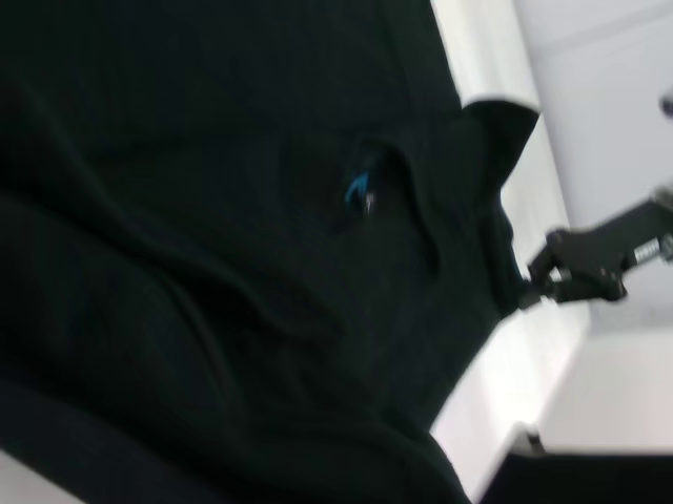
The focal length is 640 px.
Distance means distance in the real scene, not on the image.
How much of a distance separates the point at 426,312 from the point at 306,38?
0.603 ft

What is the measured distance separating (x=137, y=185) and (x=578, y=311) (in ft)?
2.26

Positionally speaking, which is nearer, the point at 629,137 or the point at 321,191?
the point at 321,191

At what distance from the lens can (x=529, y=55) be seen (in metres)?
0.85

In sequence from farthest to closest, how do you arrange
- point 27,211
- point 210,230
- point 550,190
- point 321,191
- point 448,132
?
point 550,190 > point 448,132 > point 321,191 > point 210,230 > point 27,211

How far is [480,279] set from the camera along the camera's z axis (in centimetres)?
50.9

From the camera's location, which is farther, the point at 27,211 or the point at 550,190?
the point at 550,190

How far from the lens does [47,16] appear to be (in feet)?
0.68

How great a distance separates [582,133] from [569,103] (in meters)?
0.04

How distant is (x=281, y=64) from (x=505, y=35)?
1.715ft

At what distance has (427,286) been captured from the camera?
1.388ft

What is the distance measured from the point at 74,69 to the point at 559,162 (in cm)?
75.7

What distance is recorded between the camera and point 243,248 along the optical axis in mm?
264

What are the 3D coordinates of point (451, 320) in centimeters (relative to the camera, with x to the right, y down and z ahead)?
(8.5, 4.6, 44.5)

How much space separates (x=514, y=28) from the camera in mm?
815

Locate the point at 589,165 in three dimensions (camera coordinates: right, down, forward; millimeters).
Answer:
(339, -118, 844)

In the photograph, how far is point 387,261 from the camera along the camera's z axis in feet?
1.25

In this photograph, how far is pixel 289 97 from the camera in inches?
12.73

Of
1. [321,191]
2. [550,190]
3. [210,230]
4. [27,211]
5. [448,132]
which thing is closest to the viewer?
[27,211]

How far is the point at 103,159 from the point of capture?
216 mm

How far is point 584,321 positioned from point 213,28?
0.67 meters

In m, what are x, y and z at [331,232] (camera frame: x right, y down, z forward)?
(0.001, -0.012, 0.332)

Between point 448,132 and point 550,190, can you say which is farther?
point 550,190
